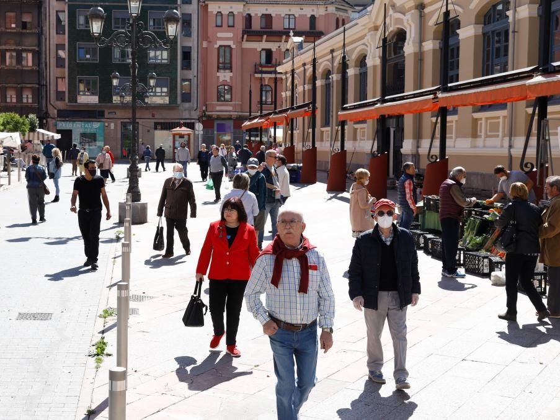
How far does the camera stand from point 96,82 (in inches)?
2728

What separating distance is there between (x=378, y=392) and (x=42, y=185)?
14.4 meters

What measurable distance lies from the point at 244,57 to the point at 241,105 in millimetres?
4244

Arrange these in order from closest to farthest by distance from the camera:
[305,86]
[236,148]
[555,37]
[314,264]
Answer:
[314,264]
[555,37]
[305,86]
[236,148]

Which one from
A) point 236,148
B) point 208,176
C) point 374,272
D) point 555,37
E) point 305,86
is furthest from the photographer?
point 236,148

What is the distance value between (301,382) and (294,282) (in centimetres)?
71

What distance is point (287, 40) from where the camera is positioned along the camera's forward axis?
7006 cm

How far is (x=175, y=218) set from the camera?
44.7 feet

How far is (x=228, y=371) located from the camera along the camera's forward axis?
7.33m

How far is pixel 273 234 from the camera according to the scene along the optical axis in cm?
1570

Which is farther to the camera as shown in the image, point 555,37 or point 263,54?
point 263,54

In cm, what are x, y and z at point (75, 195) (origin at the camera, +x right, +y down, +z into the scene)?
(-343, -25, 1320)

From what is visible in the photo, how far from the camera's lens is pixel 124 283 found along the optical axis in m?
6.21

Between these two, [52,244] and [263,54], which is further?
[263,54]

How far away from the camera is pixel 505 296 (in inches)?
422

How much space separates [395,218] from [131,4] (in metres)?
14.9

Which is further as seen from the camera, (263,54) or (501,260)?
(263,54)

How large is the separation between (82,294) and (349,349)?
14.4 feet

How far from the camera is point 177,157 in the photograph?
3246 cm

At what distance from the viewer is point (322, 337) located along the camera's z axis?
5.51 meters

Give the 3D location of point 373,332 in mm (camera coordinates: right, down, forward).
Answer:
(827, 1079, 6904)

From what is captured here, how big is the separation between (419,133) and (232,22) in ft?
145

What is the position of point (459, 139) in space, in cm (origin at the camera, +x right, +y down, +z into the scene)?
(562, -219, 2440)
